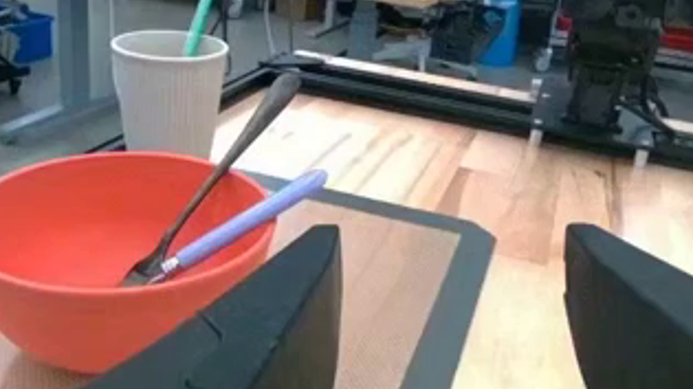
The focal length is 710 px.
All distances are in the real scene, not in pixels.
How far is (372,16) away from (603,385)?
7.302 ft

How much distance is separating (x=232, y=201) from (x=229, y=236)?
54 mm

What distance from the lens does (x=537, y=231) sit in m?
0.544

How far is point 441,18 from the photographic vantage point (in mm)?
2355

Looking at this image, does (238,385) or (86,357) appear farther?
(86,357)

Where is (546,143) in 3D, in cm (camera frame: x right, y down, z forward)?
(20.7, -5.2, 72.1)

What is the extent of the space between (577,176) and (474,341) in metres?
0.293

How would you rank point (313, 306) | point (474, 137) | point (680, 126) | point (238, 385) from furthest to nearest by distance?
point (680, 126), point (474, 137), point (313, 306), point (238, 385)

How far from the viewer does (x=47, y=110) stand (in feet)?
9.428

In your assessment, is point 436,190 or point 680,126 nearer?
point 436,190

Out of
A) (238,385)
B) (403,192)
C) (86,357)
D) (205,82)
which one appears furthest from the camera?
(403,192)

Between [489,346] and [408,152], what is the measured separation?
29.0 cm

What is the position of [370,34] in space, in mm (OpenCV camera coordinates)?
(82, -521, 2278)

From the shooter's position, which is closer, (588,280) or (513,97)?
(588,280)

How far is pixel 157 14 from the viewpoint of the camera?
378.6cm

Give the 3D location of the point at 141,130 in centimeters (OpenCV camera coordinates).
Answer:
(-14.7, -4.7, 52.5)

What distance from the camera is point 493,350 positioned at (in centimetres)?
40.5

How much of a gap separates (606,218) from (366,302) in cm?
24.7

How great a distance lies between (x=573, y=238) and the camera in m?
0.102

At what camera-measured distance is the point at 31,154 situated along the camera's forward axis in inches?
103.77

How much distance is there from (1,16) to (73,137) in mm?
782

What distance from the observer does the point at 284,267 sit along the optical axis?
89 mm

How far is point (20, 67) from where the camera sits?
126.71 inches
